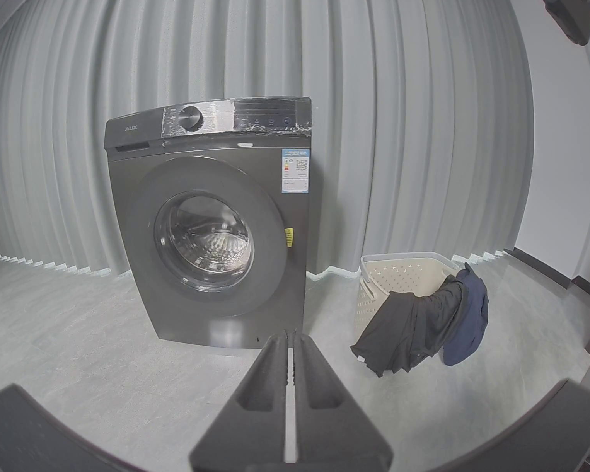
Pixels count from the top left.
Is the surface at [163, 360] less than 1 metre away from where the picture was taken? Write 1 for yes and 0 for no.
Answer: 1
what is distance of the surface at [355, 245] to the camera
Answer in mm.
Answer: The distance from the camera to the surface at [355, 245] is 1186 millimetres.
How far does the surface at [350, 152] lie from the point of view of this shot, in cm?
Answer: From the lens, the surface at [350, 152] is about 103.6 centimetres away.
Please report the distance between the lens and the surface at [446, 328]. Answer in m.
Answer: Along the camera's viewing axis, the surface at [446, 328] is 0.505 metres out.
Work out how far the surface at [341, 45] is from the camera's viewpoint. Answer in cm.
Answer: The estimated depth of the surface at [341, 45] from the camera is 81.8 centimetres.
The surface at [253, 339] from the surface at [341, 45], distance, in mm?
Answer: The surface at [341, 45] lies at a distance from the surface at [253, 339] of about 1494 millimetres.
